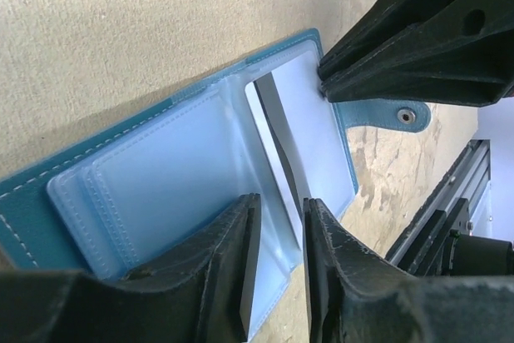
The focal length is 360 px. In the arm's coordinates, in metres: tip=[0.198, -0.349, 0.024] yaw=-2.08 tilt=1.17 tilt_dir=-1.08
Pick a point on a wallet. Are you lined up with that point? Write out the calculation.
Wallet: at (94, 210)
Spot straight below the gripper: (263, 202)
Error right in the image ≈ -0.070 m
Error up in the image ≈ 0.004 m
Image right, in the arm's axes = (cos(yaw), sin(yaw)) = (cos(-2.08), sin(-2.08)) = (-0.487, -0.873)
Image up, in the arm's axes = (-sin(yaw), cos(yaw)) = (0.873, -0.487)
Move = error right × image right + error up × image up = -0.070 × (-0.487, -0.873) + 0.004 × (0.873, -0.487) = (0.038, 0.059) m
New position = tip + move = (0.198, -0.349) + (0.038, 0.059) = (0.236, -0.290) m
Distance to move = √(0.038² + 0.059²) = 0.070 m
Lined up (within 0.02 m)? 0.070 ≥ 0.02, so no
